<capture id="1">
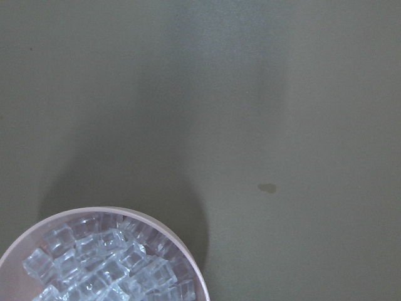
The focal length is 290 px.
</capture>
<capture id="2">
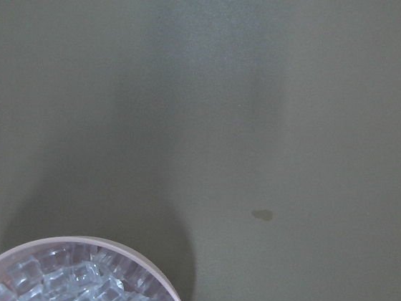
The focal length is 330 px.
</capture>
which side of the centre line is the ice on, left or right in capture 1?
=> Left.
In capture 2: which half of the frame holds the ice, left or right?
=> Left.
